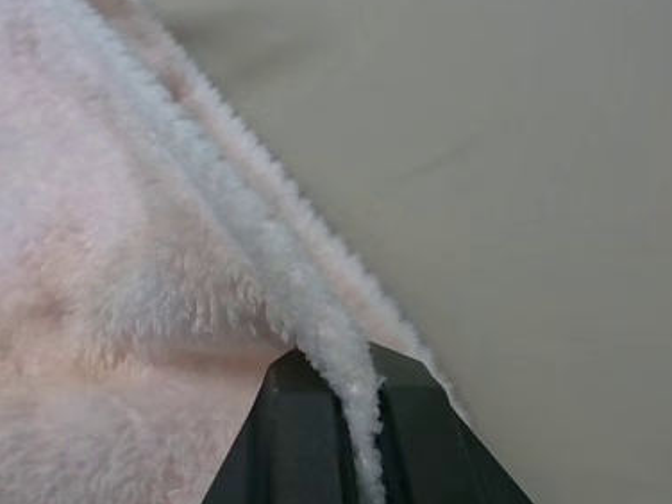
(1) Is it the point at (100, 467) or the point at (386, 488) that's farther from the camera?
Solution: The point at (100, 467) is further.
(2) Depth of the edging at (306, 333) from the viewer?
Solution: It's 3 in away.
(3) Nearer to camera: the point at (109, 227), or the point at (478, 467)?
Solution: The point at (478, 467).
